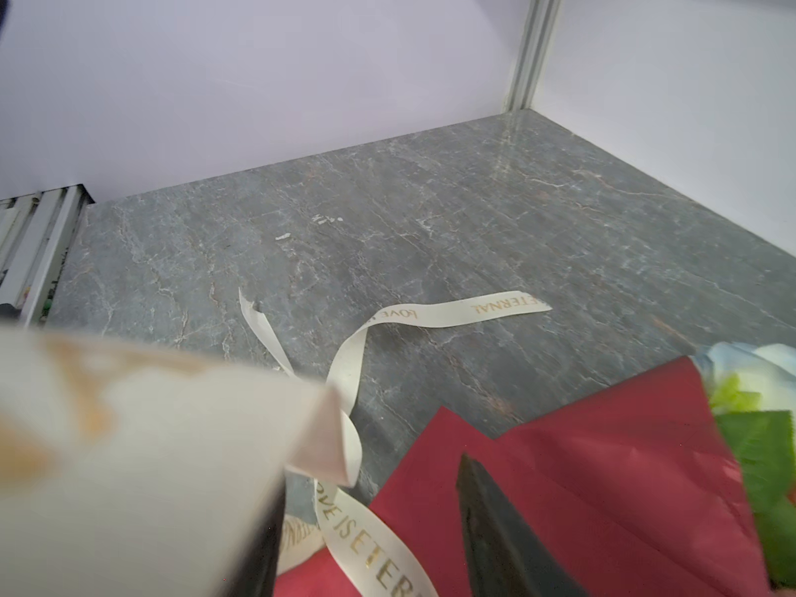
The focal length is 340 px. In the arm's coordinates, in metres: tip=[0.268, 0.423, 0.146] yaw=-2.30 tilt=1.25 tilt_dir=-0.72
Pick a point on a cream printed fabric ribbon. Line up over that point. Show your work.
Cream printed fabric ribbon: at (380, 564)
Spot straight below the gripper: (374, 544)
Error right in the image ≈ 0.002 m
Error up in the image ≈ -0.007 m
Image right, in the arm's axes = (cos(yaw), sin(yaw)) = (cos(-2.30), sin(-2.30)) = (-0.666, -0.746)
Image up, in the arm's axes = (-sin(yaw), cos(yaw)) = (0.746, -0.666)
Move = error right × image right + error up × image up = 0.002 × (-0.666, -0.746) + (-0.007) × (0.746, -0.666) = (-0.007, 0.003) m
New position = tip + move = (0.268, 0.423) + (-0.007, 0.003) = (0.261, 0.426) m
Length of the move = √((-0.007)² + 0.003²) = 0.008 m
Already lined up (within 0.02 m)? 0.008 < 0.02, so yes
